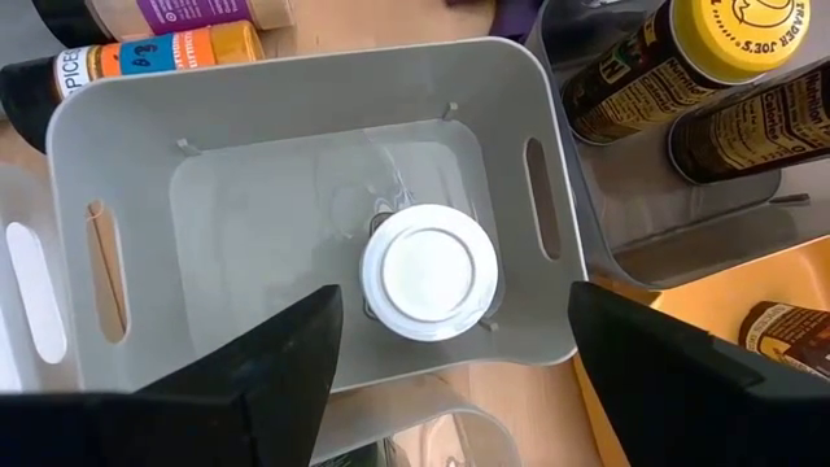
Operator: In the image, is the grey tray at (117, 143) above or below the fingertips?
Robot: above
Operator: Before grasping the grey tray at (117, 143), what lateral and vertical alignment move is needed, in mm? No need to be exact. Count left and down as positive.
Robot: [137, -29]
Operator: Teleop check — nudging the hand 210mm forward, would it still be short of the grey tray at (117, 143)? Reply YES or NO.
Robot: NO
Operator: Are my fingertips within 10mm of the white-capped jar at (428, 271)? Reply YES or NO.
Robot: NO
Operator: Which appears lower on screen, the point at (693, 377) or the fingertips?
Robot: the point at (693, 377)
